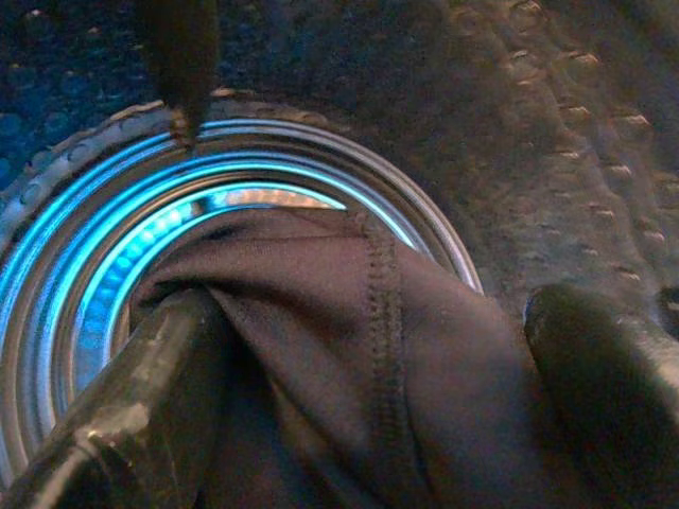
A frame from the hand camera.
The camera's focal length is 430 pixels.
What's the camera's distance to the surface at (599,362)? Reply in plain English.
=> The surface at (599,362) appears at a camera distance of 0.070 meters.
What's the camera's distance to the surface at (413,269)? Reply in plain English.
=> The surface at (413,269) appears at a camera distance of 0.082 meters.
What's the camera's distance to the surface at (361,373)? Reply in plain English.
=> The surface at (361,373) appears at a camera distance of 0.077 meters.
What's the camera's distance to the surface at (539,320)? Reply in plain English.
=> The surface at (539,320) appears at a camera distance of 0.086 meters.
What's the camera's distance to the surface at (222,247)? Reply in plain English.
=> The surface at (222,247) appears at a camera distance of 0.086 meters.
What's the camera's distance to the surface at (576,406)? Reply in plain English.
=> The surface at (576,406) appears at a camera distance of 0.080 meters.
